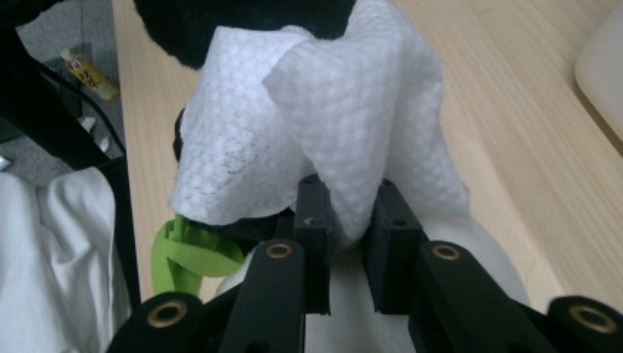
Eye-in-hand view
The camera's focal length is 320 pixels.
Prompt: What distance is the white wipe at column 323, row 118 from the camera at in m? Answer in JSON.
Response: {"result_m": 0.081}

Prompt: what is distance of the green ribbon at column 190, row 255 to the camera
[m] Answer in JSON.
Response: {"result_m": 0.110}

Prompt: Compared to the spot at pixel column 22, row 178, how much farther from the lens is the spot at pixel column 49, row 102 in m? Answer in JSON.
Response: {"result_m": 0.084}

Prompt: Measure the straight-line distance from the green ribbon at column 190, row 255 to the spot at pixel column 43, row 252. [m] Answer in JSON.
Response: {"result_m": 0.247}

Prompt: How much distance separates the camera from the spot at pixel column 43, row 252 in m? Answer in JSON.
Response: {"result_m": 0.269}

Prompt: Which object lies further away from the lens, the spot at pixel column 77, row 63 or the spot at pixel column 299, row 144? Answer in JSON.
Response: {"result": "spot at pixel column 77, row 63"}

